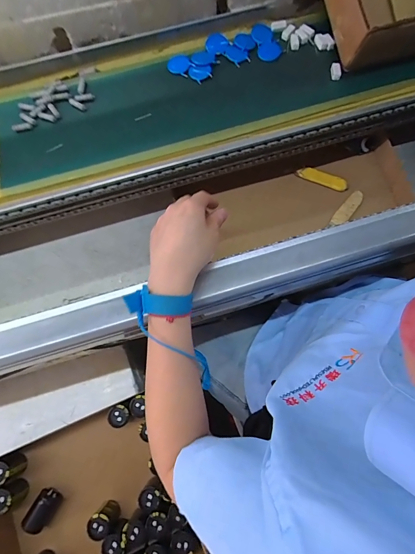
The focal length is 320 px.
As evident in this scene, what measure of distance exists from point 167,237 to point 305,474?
228 millimetres

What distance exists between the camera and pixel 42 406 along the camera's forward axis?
0.581 m

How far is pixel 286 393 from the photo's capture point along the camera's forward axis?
28.0cm

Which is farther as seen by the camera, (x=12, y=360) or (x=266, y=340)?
(x=266, y=340)

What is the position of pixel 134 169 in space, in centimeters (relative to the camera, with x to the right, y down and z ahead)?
(-9.6, -14.2, 41.9)

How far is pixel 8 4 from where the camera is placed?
475 millimetres

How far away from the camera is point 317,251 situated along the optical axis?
14.90 inches

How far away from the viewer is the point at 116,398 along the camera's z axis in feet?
1.891

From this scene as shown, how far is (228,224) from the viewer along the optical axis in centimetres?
50.9

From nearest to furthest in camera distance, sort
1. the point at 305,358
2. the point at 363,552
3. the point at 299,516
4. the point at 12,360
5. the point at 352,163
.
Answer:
the point at 363,552 → the point at 299,516 → the point at 305,358 → the point at 12,360 → the point at 352,163

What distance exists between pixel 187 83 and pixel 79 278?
33.7 centimetres

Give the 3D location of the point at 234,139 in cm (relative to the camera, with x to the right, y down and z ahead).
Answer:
(3.6, -18.5, 42.2)

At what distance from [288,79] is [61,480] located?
745 millimetres

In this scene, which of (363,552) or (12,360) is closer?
(363,552)

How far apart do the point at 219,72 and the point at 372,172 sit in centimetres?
29.4

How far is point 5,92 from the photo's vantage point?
1.554 ft

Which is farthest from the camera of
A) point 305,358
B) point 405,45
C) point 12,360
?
point 405,45

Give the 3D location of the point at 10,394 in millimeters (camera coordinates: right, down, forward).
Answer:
(-362, 216, 590)

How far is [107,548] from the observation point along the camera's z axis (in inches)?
18.53

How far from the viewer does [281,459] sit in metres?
0.193

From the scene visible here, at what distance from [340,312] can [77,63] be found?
51.5 centimetres

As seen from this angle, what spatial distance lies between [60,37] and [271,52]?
36.1cm

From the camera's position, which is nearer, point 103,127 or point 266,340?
point 103,127
